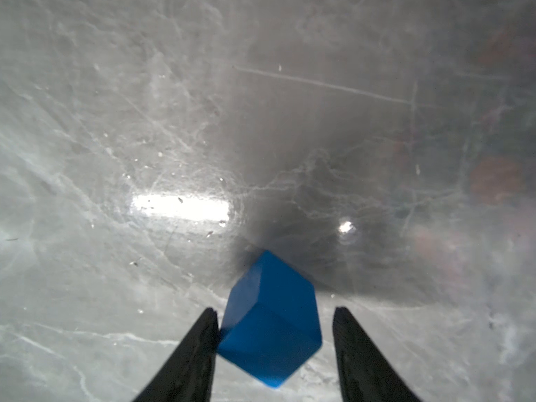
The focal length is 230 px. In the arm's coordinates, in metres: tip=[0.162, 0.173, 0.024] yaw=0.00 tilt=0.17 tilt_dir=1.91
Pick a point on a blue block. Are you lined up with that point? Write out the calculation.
Blue block: at (271, 320)
Going straight down, the gripper lands at: (274, 325)
Error right in the picture ≈ -0.001 m
Error up in the picture ≈ 0.012 m
Picture right, in the arm's axes = (cos(yaw), sin(yaw)) = (cos(0.00), sin(0.00)) = (1.000, 0.000)
Picture up, in the arm's axes = (-sin(yaw), cos(yaw)) = (0.000, 1.000)
Move = error right × picture right + error up × picture up = -0.001 × (1.000, 0.000) + 0.012 × (0.000, 1.000) = (-0.001, 0.012) m
Goal = tip + move = (0.162, 0.173) + (-0.001, 0.012) = (0.161, 0.185) m
Distance to move = √((-0.001)² + 0.012²) = 0.012 m
Lined up (within 0.02 m)? 0.012 < 0.02, so yes
